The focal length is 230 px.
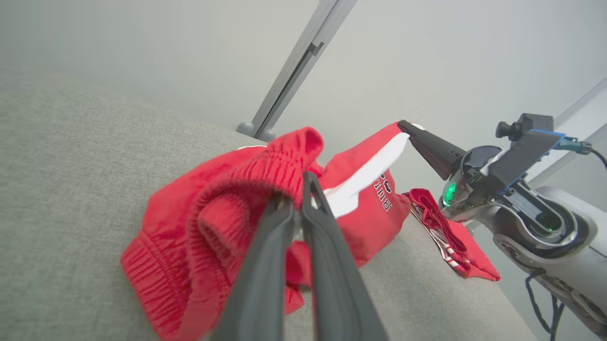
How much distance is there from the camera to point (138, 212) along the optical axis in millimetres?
159

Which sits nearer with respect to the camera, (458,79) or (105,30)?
(105,30)

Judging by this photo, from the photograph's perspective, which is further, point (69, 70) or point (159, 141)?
point (69, 70)

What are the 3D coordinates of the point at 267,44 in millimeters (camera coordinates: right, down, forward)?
(-78, -262, 503)

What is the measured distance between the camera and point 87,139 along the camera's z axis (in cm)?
18.1

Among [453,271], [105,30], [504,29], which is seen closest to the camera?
[453,271]

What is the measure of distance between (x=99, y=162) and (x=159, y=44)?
393mm

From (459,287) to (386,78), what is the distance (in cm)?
51.2

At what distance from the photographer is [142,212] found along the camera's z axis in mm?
160

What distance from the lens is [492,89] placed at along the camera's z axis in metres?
0.744

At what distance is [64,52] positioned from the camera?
0.419m

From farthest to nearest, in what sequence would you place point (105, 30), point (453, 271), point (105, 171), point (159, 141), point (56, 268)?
point (105, 30), point (453, 271), point (159, 141), point (105, 171), point (56, 268)

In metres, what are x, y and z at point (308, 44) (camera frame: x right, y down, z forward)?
(0.011, -0.275, 0.527)

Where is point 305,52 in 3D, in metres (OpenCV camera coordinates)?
(0.006, -0.270, 0.558)

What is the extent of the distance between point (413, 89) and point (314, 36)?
34.4 centimetres

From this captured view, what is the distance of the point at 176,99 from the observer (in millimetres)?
532

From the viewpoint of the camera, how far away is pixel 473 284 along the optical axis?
388 mm

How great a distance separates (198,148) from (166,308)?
0.554 feet

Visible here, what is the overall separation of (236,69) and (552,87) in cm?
107.8

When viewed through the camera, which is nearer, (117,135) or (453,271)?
(117,135)

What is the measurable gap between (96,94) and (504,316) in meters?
0.667

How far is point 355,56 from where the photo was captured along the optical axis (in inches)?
22.48

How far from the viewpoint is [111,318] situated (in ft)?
0.367
